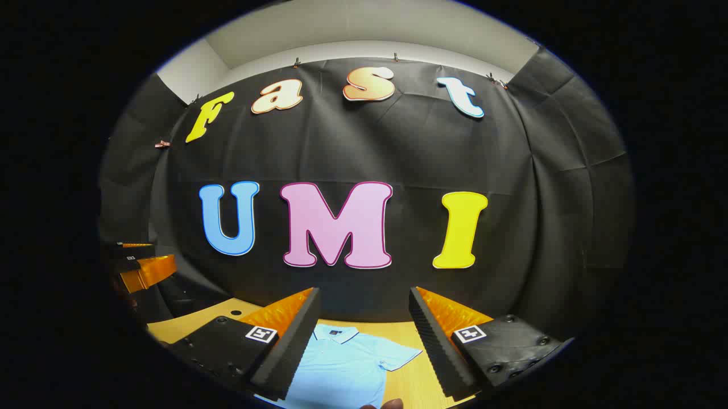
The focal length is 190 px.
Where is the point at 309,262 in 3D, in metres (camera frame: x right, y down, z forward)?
(-0.180, 0.194, 0.548)

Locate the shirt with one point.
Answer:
[340, 366]

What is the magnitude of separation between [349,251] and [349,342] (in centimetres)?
37.3

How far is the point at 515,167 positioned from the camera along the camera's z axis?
535 mm

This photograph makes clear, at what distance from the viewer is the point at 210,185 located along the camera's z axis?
0.51 metres

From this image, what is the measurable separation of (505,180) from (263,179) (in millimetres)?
887

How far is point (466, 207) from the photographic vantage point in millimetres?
537

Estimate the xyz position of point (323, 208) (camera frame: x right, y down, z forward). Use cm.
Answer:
(-12.4, -0.2, 54.2)

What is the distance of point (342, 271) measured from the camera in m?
0.56

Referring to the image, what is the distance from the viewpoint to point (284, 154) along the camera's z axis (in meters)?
0.55

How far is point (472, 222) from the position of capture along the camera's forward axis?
0.54 meters

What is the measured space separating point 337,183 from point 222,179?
1.519 feet

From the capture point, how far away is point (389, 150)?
553mm

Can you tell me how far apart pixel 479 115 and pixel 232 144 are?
1020mm

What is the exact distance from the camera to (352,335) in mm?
501
